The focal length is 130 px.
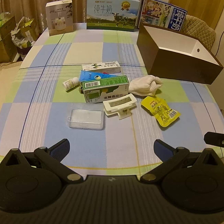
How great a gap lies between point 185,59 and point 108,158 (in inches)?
15.28

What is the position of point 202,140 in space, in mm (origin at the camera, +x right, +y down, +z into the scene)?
(274, 87, 311)

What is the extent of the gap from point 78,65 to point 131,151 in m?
0.343

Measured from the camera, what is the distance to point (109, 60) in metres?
0.463

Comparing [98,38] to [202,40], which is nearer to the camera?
[98,38]

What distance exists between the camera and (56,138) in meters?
0.283

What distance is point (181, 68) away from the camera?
0.396 m

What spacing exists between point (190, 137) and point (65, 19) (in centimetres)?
73.4

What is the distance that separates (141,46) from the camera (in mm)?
487

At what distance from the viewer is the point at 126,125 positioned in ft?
1.054

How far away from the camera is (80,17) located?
2.454 ft

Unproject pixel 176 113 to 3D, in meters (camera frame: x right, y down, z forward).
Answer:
(0.180, 0.006, 0.327)

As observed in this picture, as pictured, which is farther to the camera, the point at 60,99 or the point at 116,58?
the point at 116,58

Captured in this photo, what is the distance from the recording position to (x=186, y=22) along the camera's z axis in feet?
1.967

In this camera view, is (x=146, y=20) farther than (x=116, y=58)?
Yes

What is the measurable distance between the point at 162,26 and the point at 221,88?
663 mm

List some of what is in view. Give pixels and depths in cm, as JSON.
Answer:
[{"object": "checked tablecloth", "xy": [87, 51], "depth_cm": 48.5}]

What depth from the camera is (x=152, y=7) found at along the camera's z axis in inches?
20.95
